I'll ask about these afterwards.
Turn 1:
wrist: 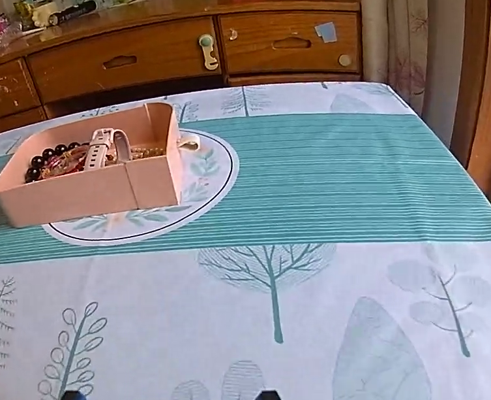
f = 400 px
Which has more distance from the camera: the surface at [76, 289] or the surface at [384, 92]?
surface at [384, 92]

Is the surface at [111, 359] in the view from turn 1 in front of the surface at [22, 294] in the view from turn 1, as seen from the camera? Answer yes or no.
Yes

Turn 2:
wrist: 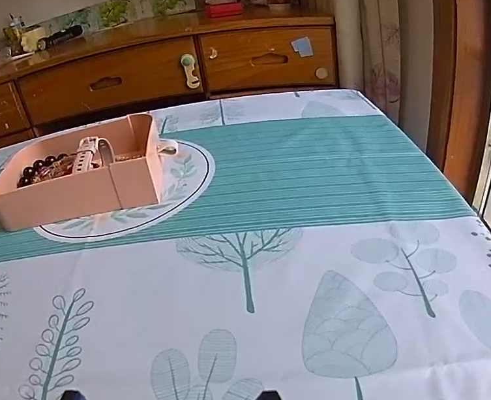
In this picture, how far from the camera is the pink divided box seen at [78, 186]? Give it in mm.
348

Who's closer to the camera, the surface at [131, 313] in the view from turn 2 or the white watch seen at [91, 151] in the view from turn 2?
surface at [131, 313] in the view from turn 2

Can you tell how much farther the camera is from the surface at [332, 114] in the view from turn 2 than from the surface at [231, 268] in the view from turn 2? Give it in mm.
237

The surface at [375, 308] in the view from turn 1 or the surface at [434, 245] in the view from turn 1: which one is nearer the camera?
surface at [375, 308] in the view from turn 1

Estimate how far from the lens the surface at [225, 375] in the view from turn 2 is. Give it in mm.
209

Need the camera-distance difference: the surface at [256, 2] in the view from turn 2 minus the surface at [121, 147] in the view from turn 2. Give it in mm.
755

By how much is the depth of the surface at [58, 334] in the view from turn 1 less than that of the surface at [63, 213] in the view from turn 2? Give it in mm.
125

